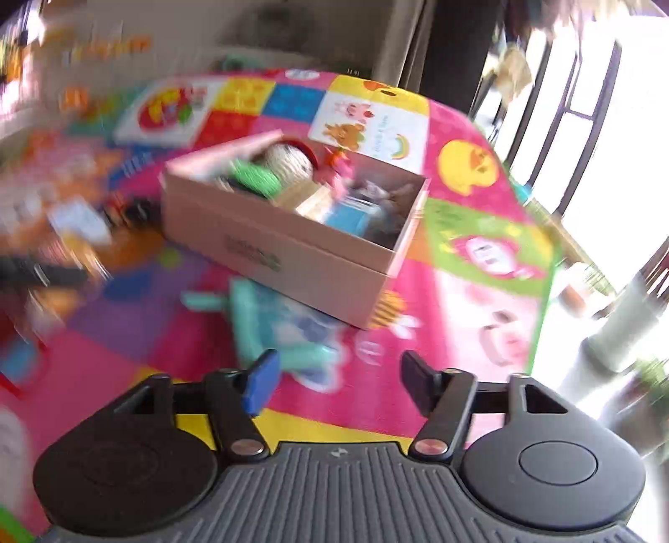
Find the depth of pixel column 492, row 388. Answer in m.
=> 0.086 metres
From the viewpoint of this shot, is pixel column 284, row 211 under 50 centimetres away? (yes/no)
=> Yes
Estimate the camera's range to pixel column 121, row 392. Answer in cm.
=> 14.3 centimetres
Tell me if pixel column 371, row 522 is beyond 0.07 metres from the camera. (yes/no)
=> No
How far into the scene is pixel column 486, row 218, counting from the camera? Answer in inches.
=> 17.6 inches
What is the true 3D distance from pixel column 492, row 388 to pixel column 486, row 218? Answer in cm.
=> 42.6 centimetres
